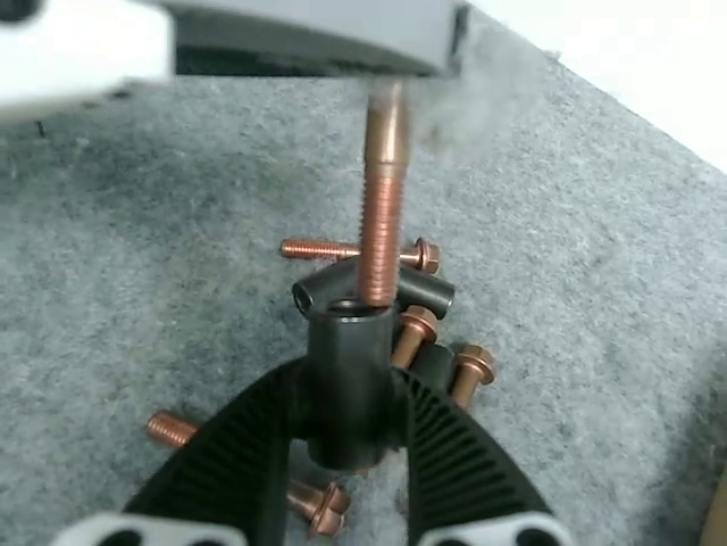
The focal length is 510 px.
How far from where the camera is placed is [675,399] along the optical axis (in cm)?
23.9

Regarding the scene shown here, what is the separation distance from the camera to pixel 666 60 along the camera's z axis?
15.06 inches

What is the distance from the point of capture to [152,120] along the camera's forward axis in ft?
0.866

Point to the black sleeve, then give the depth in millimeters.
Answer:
[342, 342], 107 millimeters

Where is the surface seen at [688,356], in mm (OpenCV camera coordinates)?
(157, 42, 259)

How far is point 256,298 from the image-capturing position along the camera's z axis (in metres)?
0.214

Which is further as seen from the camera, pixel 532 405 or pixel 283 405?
pixel 532 405

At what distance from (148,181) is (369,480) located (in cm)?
16.5

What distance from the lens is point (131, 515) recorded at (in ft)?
0.228

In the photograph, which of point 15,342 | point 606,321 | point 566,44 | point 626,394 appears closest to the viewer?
point 15,342

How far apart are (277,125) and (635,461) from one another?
24.0 centimetres

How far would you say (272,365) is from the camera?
0.198 m

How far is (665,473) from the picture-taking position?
0.213 meters

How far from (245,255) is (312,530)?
0.383ft

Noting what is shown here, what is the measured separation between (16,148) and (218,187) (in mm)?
89

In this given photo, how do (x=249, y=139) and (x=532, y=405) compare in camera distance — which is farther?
(x=249, y=139)

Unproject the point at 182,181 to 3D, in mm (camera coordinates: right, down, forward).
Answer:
(-92, -44, 244)

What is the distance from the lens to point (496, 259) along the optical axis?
266mm
